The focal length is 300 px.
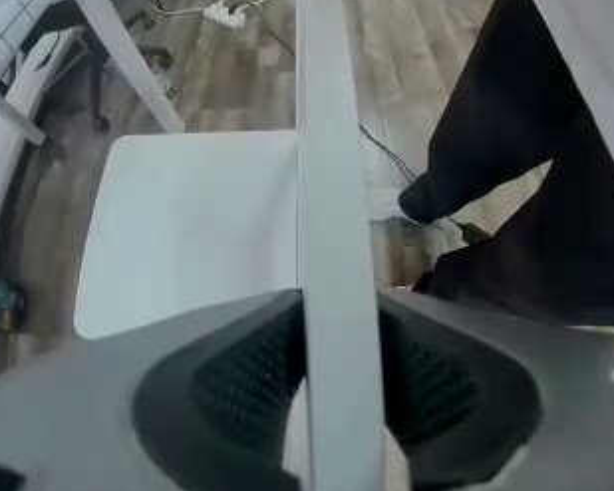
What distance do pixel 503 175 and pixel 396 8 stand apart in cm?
127.9

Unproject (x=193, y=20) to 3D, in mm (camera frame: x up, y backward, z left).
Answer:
(1070, -1154, 591)

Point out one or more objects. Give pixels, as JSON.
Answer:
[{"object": "thin white rail", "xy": [328, 140]}]

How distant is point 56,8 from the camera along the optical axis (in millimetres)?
581

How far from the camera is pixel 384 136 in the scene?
3.272ft

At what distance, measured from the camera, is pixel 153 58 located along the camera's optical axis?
104.1 cm

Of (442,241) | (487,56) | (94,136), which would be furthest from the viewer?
(94,136)

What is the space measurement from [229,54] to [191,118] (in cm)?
35.9

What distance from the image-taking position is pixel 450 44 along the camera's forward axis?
1074 millimetres

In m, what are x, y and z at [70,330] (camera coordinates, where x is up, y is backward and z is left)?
(-0.336, -0.909, 0.780)

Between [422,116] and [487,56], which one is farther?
[422,116]

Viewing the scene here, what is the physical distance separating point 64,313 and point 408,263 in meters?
1.146

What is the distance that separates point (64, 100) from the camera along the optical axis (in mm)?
1088

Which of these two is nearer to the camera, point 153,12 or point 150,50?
point 150,50

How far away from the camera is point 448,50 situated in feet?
3.504

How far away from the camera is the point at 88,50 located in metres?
0.937

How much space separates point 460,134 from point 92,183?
3.989 ft

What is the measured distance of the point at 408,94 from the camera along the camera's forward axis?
102.8cm
